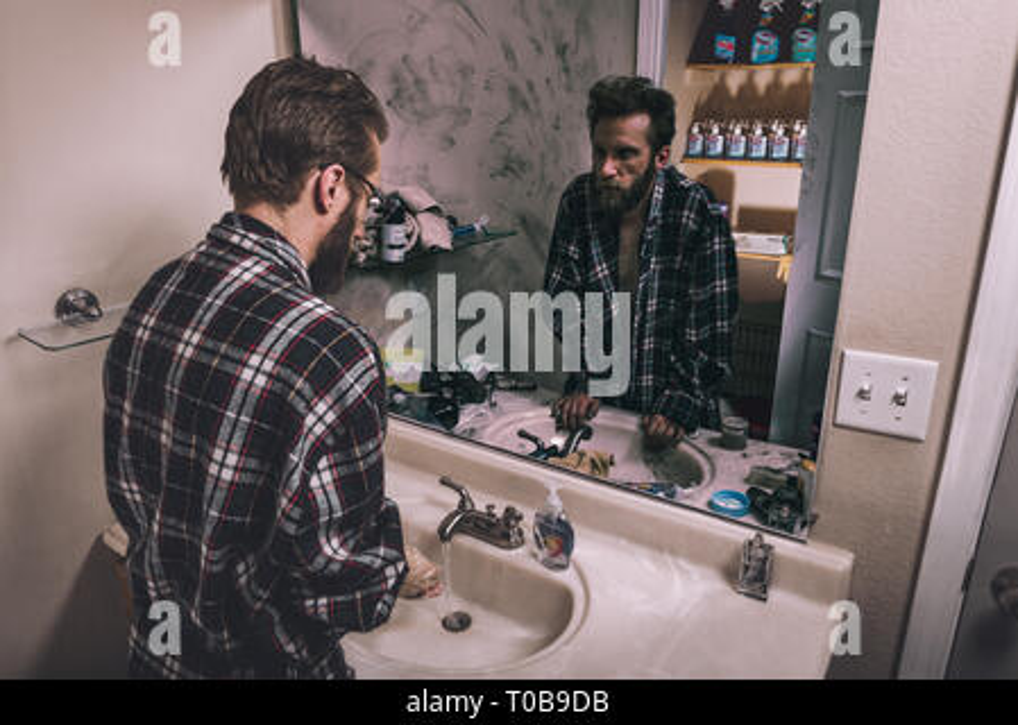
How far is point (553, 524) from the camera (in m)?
1.149
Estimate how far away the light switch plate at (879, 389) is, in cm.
94.5
